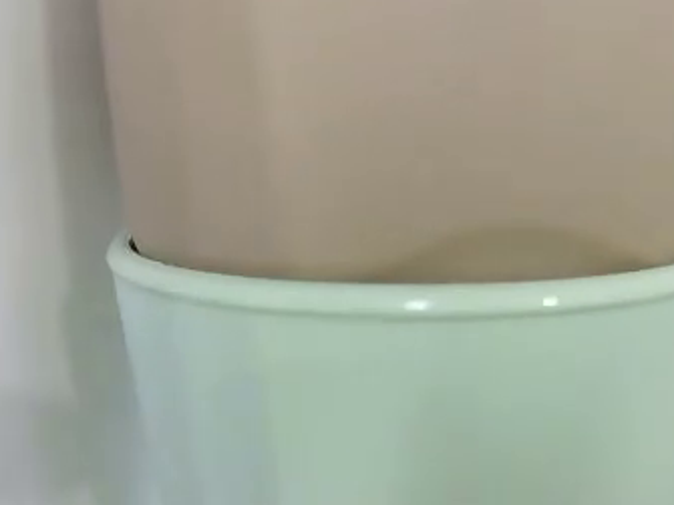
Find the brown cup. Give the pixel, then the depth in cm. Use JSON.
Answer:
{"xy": [421, 41], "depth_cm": 5.6}

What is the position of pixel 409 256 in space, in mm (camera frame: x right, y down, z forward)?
(6, 0, 61)

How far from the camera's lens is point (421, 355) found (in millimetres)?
60

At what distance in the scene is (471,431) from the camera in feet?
0.20

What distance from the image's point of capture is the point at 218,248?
6.4cm

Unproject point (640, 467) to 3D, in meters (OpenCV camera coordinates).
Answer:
(0.032, 0.022, 0.070)

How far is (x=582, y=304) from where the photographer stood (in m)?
0.06

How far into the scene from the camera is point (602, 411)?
6.5 cm

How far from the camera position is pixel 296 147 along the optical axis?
0.193 feet

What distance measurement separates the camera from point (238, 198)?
0.06m

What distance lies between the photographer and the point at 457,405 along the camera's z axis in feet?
0.20

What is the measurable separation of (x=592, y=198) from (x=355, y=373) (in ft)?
0.09
